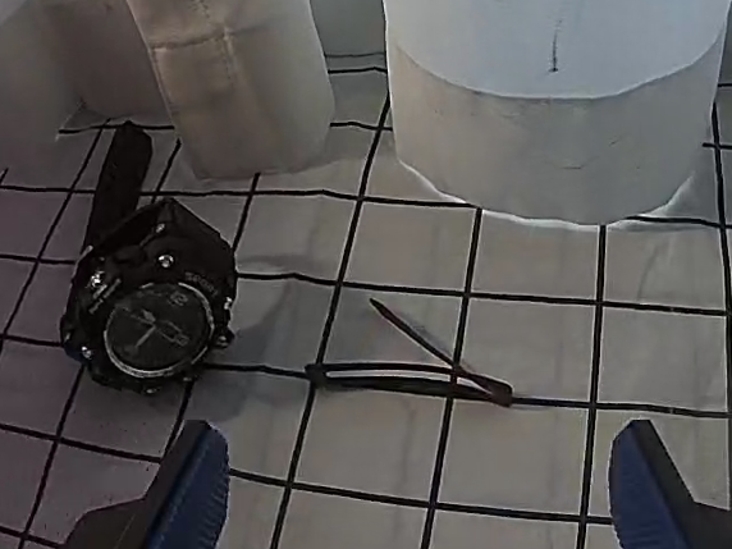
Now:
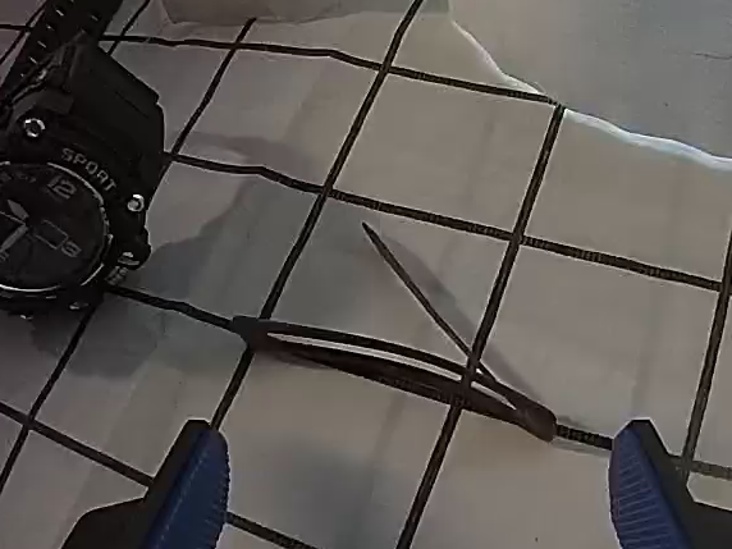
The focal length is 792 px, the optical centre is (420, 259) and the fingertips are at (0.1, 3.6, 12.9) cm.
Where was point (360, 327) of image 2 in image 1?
[382, 358]
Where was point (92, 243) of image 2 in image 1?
[198, 334]
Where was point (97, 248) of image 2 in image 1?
[202, 337]
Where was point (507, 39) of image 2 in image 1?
[443, 174]
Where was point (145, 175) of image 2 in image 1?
[230, 285]
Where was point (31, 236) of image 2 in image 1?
[157, 334]
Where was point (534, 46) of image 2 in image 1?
[461, 177]
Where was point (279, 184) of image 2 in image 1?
[307, 282]
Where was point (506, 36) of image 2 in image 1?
[443, 172]
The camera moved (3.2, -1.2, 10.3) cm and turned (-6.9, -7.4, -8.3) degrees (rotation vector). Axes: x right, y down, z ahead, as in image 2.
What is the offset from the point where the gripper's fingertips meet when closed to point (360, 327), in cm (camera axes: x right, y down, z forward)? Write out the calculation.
In image 1: (382, 358)
Lens distortion: small
With the camera's turn undone = (382, 358) rotated by (6.9, 7.4, 8.3) degrees = (477, 263)
Parallax in x = 477 - 360 = 117 px
Pixels from centre = 477 - 420 = 57 px
Depth = (focal length * move right - pixels from centre * move ahead) / parallax = (792 * 3.2 - 57 * 10.3) / 117 = (2534.4 - 587.1) / 117 = 1947.3 / 117 = 16.6 cm
Right of the camera = (x - centre x) * depth / focal length = (360 - 420) * 16.6 / 792 = -1.3 cm
Down from the camera = (y - centre y) * depth / focal length = (327 - 259) * 16.6 / 792 = 1.4 cm
From the fingertips = (right, down, depth) - fingertips = (-1.3, 1.4, 16.6) - (0.1, 3.6, 12.9) = (-1.4, -2.2, 3.7) cm
If I closed now, would that point be between the fingertips? no
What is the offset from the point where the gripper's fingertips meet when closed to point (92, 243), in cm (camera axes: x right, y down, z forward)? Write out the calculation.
In image 1: (198, 334)
Lens distortion: noticeable, but triangulation still works here
With the camera's turn undone = (198, 334) rotated by (6.9, 7.4, 8.3) degrees = (304, 213)
Parallax in x = 304 - 92 = 212 px
Pixels from centre = 304 - 420 = -116 px
Depth = (focal length * move right - pixels from centre * move ahead) / parallax = (792 * 3.2 - (-116) * 10.3) / 212 = (2534.4 - (-1194.8)) / 212 = 3729.2 / 212 = 17.6 cm
Right of the camera ~ -7.7 cm
Down from the camera ~ -0.4 cm
From the fingertips = (right, down, depth) - fingertips = (-7.7, -0.4, 17.6) - (0.1, 3.6, 12.9) = (-7.8, -4.0, 4.7) cm
If I closed now, would that point be between the fingertips? no
